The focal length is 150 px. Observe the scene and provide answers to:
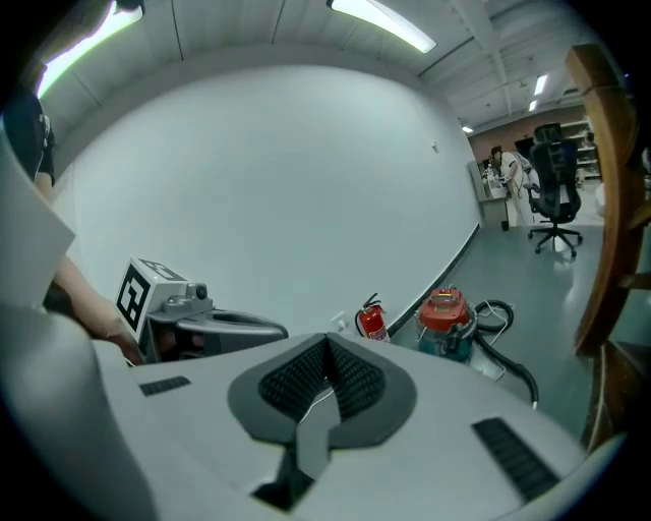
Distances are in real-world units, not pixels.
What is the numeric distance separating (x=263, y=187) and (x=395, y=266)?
0.948 metres

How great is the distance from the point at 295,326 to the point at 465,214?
7.588 ft

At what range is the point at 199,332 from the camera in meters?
0.097

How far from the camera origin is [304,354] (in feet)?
0.268

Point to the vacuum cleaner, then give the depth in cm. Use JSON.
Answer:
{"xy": [446, 311], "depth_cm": 53.7}

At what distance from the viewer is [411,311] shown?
111.5 centimetres

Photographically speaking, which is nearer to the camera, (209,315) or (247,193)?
(209,315)

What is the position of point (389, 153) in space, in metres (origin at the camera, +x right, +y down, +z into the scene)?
(0.477, -0.795, 0.968)

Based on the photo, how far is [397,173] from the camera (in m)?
1.003

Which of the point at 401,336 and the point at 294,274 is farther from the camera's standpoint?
the point at 401,336

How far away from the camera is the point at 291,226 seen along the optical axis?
73.9 cm

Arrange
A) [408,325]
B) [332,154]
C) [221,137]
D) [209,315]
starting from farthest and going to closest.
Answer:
[408,325] → [332,154] → [221,137] → [209,315]

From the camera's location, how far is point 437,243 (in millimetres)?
1241

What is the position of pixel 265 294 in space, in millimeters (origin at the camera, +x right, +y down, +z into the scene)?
(-292, 176, 708)

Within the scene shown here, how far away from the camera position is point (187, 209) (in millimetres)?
543

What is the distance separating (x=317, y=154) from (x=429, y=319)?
1.009m

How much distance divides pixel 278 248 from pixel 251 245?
0.126 metres

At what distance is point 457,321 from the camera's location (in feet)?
1.606
